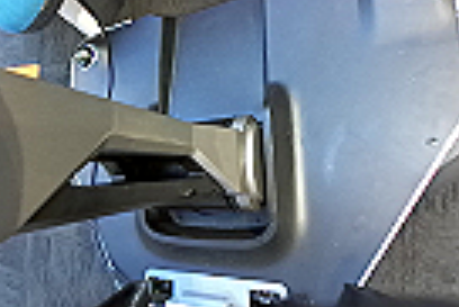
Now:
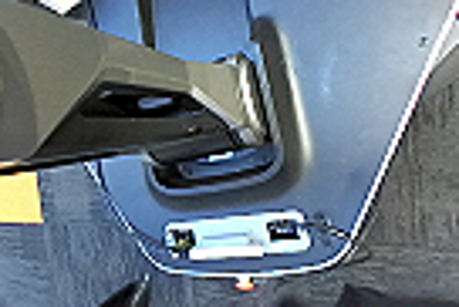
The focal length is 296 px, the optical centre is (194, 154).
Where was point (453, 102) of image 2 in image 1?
[457, 194]
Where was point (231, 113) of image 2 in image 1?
[229, 178]
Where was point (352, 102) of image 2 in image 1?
[354, 186]
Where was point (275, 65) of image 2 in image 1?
[282, 134]
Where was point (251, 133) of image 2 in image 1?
[247, 199]
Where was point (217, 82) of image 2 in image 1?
[221, 146]
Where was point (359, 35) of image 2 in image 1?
[369, 121]
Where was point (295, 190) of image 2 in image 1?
[283, 263]
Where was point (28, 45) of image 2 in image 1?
[31, 122]
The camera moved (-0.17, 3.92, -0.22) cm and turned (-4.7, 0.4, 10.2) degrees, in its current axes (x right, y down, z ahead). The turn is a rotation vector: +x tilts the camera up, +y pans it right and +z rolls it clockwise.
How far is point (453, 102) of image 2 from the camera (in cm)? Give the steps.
Match in image 1: (457, 194)
Lens distortion: small
Corrected for the turn = (457, 194) rotated by (4.7, -0.4, -10.2) degrees = (454, 123)
Disparity in y = 123 − 102 = 21 px
Pixels from centre = 123 − 154 = -31 px
Depth = (focal length × move down − pixels from centre × move ahead) / disparity = (296 × 3.92 − (-31) × (-0.22)) / 21 = (1160.32 − 6.82) / 21 = 1153.5 / 21 = 54.9 cm
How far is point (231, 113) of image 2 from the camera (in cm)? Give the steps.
Match in image 1: (229, 178)
Lens distortion: small
Corrected for the turn = (229, 178) rotated by (4.7, -0.4, -10.2) degrees = (228, 147)
Disparity in y = 147 − 113 = 34 px
Pixels from centre = 147 − 154 = -7 px
Depth = (focal length × move down − pixels from centre × move ahead) / disparity = (296 × 3.92 − (-7) × (-0.22)) / 34 = (1160.32 − 1.54) / 34 = 1158.78 / 34 = 34.1 cm
